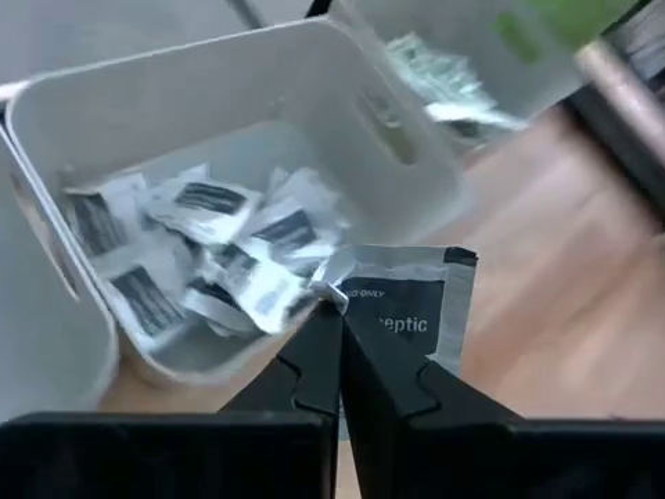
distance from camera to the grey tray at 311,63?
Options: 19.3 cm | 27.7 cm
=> 27.7 cm
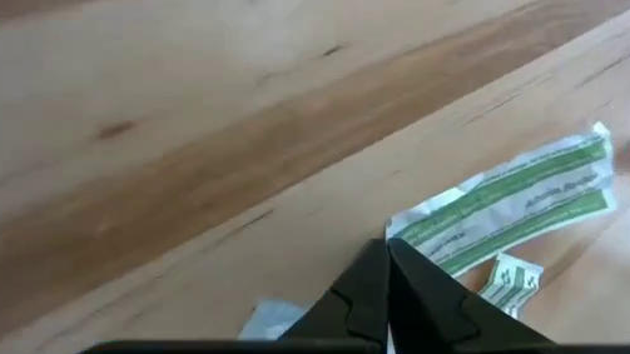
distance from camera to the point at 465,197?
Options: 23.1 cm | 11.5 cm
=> 11.5 cm
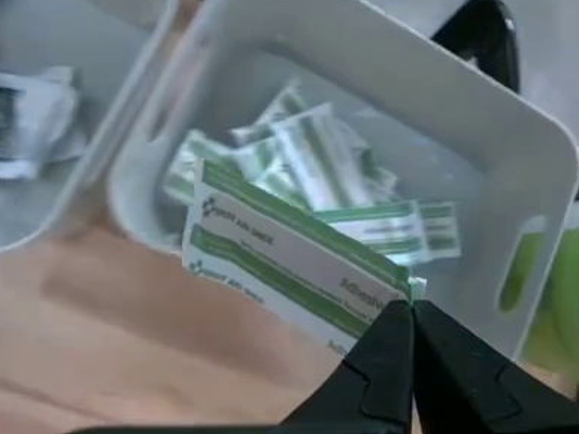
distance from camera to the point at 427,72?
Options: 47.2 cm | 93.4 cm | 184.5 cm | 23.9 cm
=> 23.9 cm
